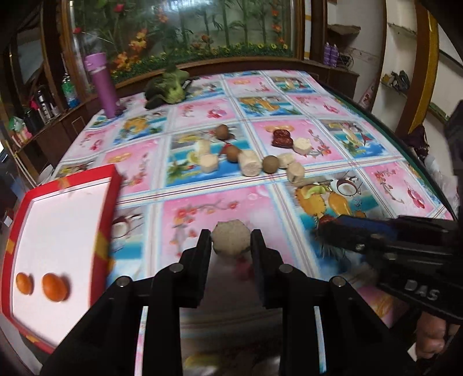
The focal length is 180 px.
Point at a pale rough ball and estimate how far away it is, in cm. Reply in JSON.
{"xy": [232, 235], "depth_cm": 11.2}
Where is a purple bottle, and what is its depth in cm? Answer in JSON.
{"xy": [110, 106], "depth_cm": 38.3}
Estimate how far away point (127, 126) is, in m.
0.343
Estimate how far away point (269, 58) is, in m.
1.017
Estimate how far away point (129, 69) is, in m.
0.895
